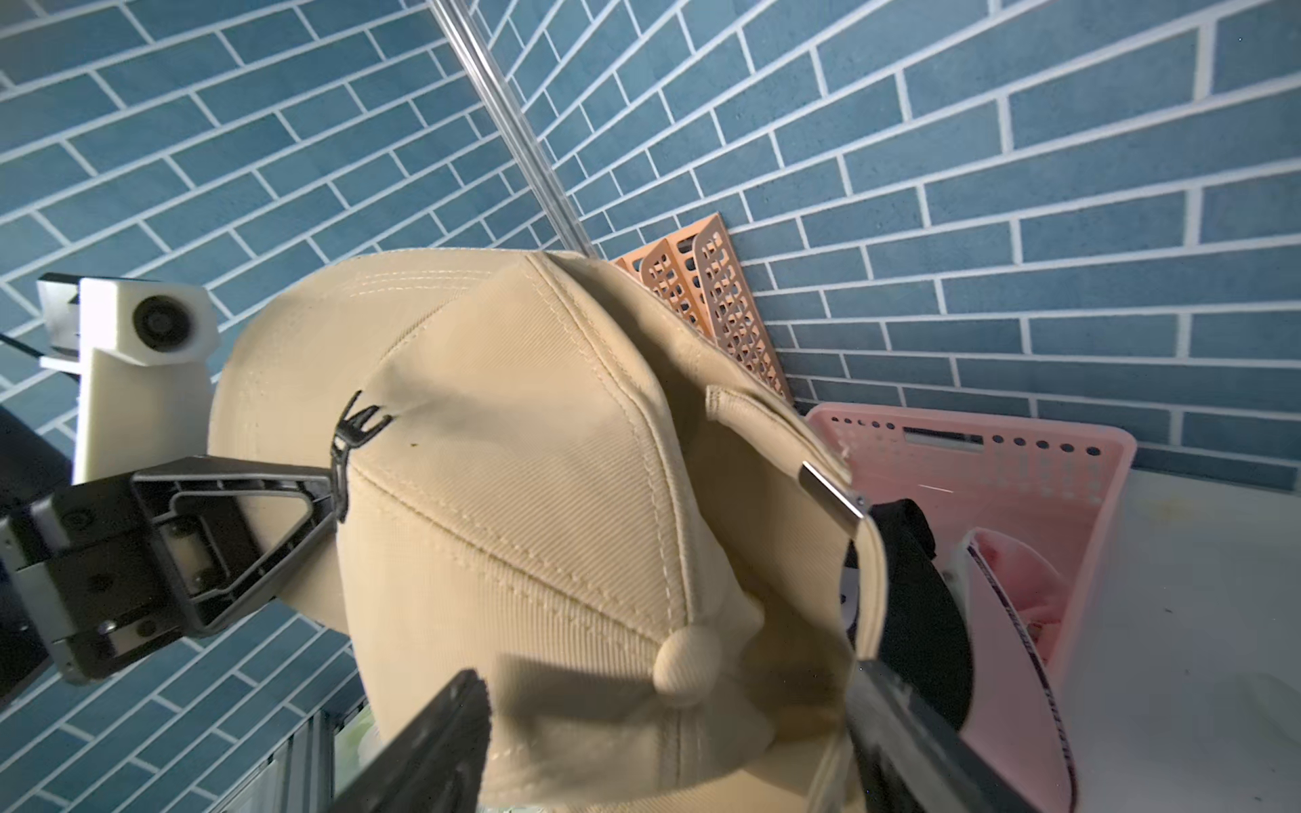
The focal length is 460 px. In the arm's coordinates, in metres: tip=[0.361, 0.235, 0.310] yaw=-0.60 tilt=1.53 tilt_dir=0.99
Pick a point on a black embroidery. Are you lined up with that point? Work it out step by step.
Black embroidery: pixel (354, 435)
Where the gripper would land if it went straight down: (659, 682)
Offset right in the picture ≈ -0.073 m
Offset up in the picture ≈ 0.057 m
Picture right, in the arm's axes = (cos(yaw), sin(yaw)) = (cos(-0.60), sin(-0.60)) = (0.825, -0.565)
Picture up, in the arm's axes = (-sin(yaw), cos(yaw)) = (0.565, 0.825)
Move = offset right × picture right + offset up × picture up = -0.073 × (0.825, -0.565) + 0.057 × (0.565, 0.825) = (-0.028, 0.088) m
Target = tip + move = (0.361, 0.235) + (-0.028, 0.088) = (0.333, 0.323) m
Distance to move = √((-0.028)² + 0.088²) = 0.092 m
Lined up (within 0.02 m)? 0.092 ≥ 0.02, so no
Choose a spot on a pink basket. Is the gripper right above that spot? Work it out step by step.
Pink basket: pixel (1027, 478)
Where the gripper would land if it went straight down: (659, 682)
Offset right in the picture ≈ 0.223 m
Offset up in the picture ≈ 0.263 m
Picture right, in the arm's axes = (cos(yaw), sin(yaw)) = (cos(-0.60), sin(-0.60)) = (0.825, -0.565)
Picture up, in the arm's axes = (-sin(yaw), cos(yaw)) = (0.565, 0.825)
Move = offset right × picture right + offset up × picture up = 0.223 × (0.825, -0.565) + 0.263 × (0.565, 0.825) = (0.333, 0.091) m
Target = tip + move = (0.361, 0.235) + (0.333, 0.091) = (0.694, 0.326) m
Distance to move = √(0.333² + 0.091²) = 0.345 m
Lined up (within 0.02 m)? 0.345 ≥ 0.02, so no
